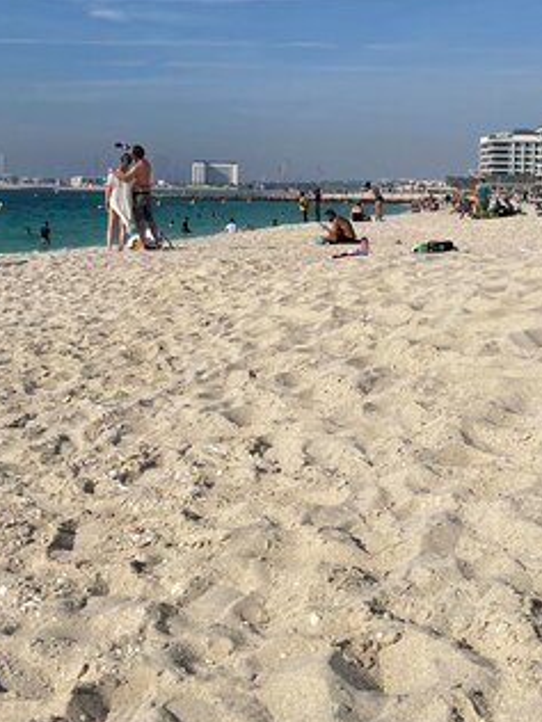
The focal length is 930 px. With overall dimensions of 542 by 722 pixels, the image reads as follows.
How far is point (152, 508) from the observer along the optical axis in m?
4.33

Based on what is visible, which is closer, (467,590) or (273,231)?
(467,590)

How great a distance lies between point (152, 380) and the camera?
6.52 metres

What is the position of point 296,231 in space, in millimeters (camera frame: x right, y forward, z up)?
(768, 28587, 4002)

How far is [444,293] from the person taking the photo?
7.33 meters

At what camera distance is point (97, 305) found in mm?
9650

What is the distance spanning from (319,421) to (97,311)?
4.53 meters

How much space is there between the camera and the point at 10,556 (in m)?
3.91

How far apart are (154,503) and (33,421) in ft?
5.51

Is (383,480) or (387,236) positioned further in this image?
(387,236)

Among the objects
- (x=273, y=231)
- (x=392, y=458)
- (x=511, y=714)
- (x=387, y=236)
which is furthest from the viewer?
(x=273, y=231)

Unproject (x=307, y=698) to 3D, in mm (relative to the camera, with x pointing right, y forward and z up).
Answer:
(101, 2841, -967)

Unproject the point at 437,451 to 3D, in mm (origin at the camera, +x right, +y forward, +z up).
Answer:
(787, 4558, -418)

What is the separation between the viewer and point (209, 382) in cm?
624

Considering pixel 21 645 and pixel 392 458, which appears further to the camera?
pixel 392 458

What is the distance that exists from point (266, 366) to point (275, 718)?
3687 millimetres

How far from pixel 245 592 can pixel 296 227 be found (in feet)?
95.5

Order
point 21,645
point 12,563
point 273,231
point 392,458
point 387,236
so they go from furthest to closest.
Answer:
1. point 273,231
2. point 387,236
3. point 392,458
4. point 12,563
5. point 21,645

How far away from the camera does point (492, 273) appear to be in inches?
319

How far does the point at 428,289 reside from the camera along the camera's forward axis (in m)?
7.66

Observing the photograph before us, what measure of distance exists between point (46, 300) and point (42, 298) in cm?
25

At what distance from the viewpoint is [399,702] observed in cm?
281

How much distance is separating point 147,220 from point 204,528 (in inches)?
505
